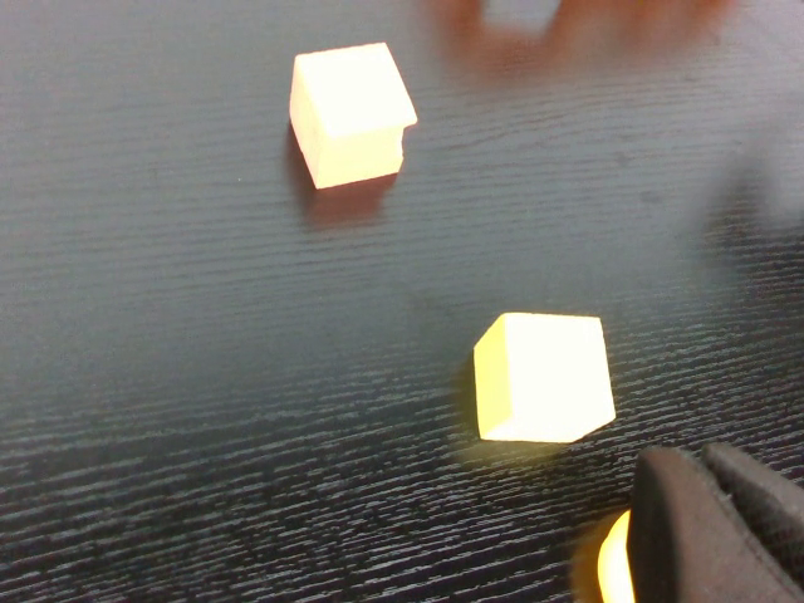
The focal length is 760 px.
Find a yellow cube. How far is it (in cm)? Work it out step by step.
Location: (543, 383)
Opposite edges: (475, 381), (608, 373)
Apparent size = sqrt((608 - 475)^2 + (381 - 373)^2) = 133 px
Real size: about 4.9 cm
Depth = focal length * real size / apparent size = 760 * 4.9 / 133 = 28.0 cm
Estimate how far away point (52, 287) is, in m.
0.275
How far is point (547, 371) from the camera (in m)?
0.258
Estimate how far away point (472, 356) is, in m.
0.295
